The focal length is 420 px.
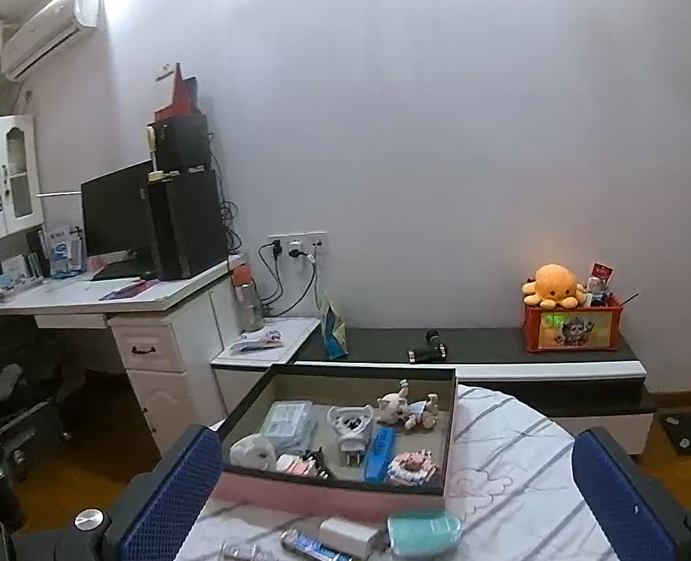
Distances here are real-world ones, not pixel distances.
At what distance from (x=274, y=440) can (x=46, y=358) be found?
6.200 feet

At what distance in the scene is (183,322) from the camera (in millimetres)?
1327

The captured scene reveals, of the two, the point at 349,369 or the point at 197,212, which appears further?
the point at 197,212

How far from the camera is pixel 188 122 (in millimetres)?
1409

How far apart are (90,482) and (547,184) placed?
2174 mm

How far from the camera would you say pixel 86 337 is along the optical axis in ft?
7.434

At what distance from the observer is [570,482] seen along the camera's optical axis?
37.2 centimetres

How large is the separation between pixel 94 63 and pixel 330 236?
5.334ft

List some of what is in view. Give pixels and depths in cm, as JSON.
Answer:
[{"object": "shallow box", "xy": [334, 499], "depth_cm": 38.2}, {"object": "battery pack", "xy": [317, 551], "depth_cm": 33.8}, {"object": "white charger", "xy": [347, 536], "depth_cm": 33.4}, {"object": "blue bar", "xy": [379, 454], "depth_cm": 46.2}]

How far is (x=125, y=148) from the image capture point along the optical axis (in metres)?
1.769

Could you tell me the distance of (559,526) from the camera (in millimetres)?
319

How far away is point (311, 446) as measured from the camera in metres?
0.511

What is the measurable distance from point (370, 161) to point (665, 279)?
1208 millimetres

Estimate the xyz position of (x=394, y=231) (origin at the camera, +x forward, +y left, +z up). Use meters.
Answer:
(1.520, -0.178, 0.178)

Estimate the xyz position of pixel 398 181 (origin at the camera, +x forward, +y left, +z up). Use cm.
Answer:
(146.4, -18.5, 35.5)

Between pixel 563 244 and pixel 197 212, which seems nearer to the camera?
pixel 563 244

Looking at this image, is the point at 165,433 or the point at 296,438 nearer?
the point at 296,438

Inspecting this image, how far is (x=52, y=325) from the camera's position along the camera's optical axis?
145.6 centimetres
